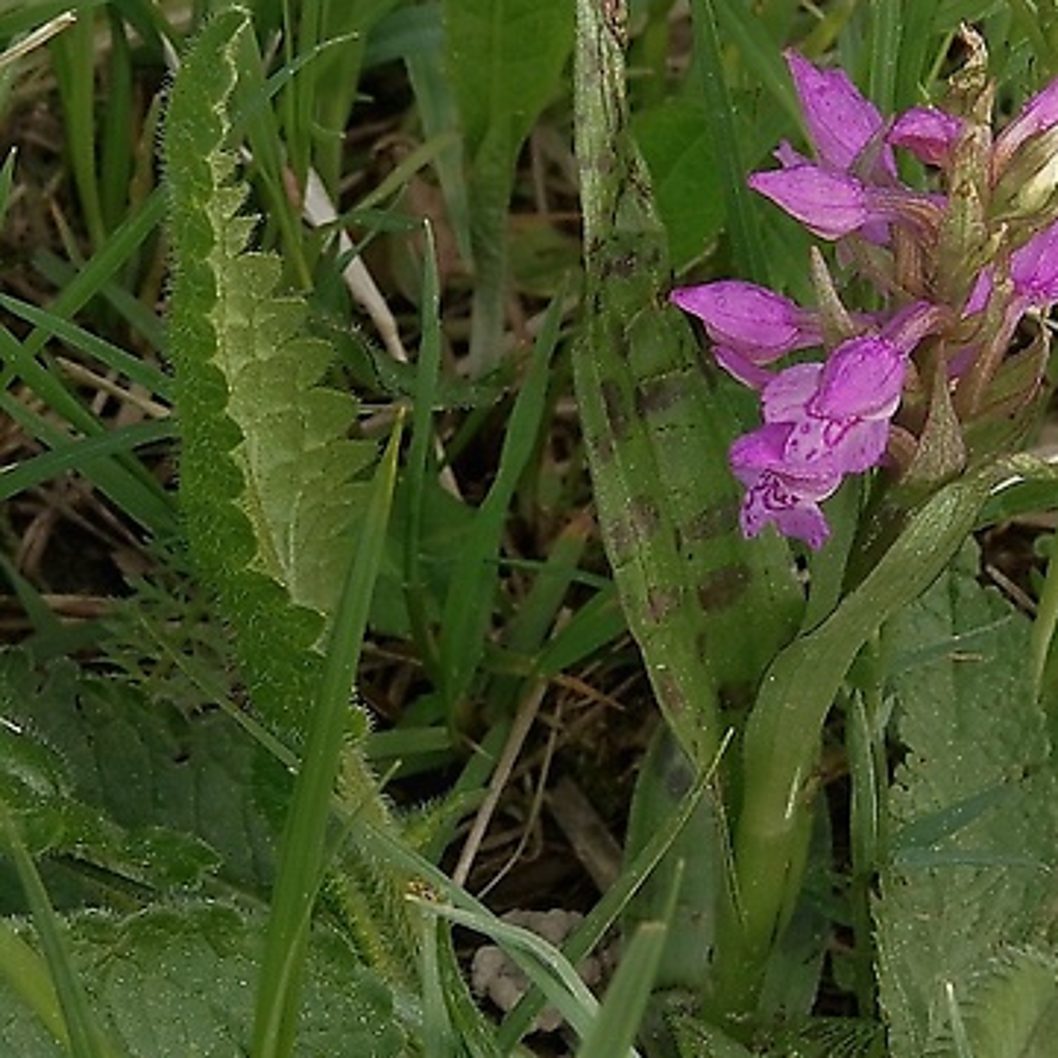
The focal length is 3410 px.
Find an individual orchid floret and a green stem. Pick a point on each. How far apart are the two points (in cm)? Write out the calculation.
Individual orchid floret: at (819, 435), depth ~ 28.7 cm
Green stem: at (804, 722), depth ~ 30.6 cm
Offset in the image plane ~ 2.6 cm
Depth offset = 30.6 - 28.7 = 1.9 cm
Straight-line distance = sqrt(offset in the image plane**2 + depth offset**2) = sqrt(2.6**2 + 1.9**2) = 3.2 cm
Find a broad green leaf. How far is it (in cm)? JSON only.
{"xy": [253, 402], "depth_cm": 30.6}
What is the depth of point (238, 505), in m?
0.305
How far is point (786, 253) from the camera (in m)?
0.362
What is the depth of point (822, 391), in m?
0.283
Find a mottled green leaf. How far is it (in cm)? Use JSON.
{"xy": [660, 408], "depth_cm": 31.8}
